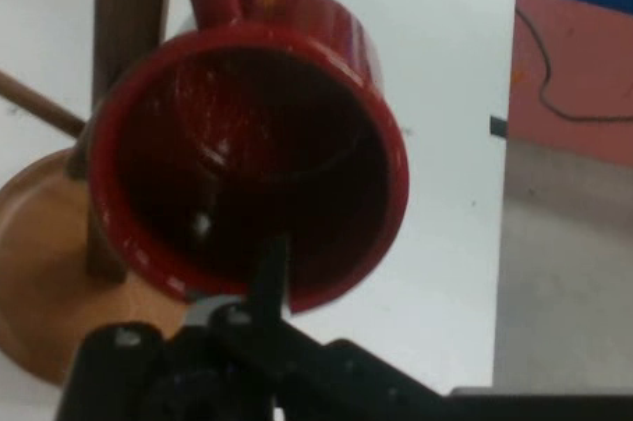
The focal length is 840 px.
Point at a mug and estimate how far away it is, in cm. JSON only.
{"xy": [251, 133], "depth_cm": 33.8}
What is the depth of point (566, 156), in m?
1.303
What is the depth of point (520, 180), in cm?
125.7
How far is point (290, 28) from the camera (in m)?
0.251
